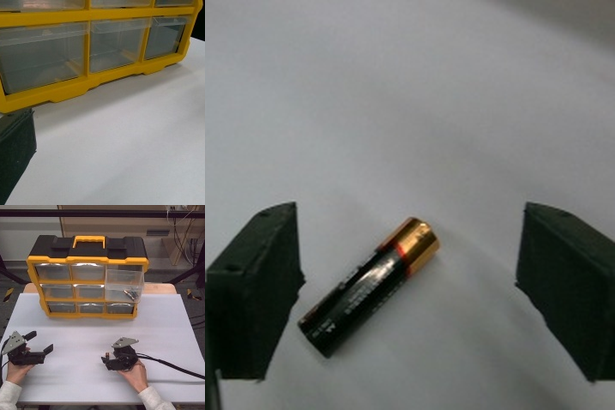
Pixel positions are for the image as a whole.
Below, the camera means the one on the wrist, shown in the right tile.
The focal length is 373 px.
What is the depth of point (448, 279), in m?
0.121
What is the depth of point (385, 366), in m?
0.110
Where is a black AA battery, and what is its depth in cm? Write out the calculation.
Location: (371, 286)
Edges: (310, 342), (430, 228)
Apparent size = √((430 − 310)² + (342 − 228)²) = 166 px
Physical size ≈ 4.9 cm
Distance = focal length × physical size ÷ apparent size = 373 × 4.9 ÷ 166 = 11.0 cm
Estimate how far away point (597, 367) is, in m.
0.068
